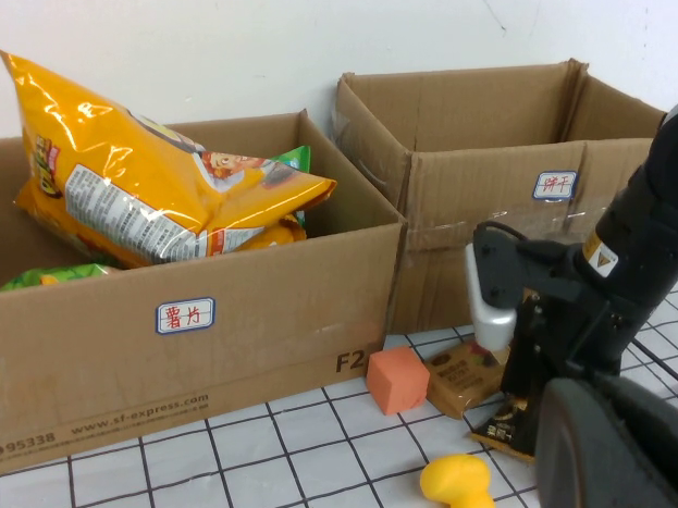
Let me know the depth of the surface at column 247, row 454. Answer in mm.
The depth is 480 mm.
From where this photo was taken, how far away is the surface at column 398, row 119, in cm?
66.2 cm.
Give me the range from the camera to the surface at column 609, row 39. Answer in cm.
It's roughly 76.3 cm from the lens.
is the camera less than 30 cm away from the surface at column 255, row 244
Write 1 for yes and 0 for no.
0
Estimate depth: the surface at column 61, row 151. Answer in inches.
The depth is 15.2 in.
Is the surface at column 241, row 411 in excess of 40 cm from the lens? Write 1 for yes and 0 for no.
1
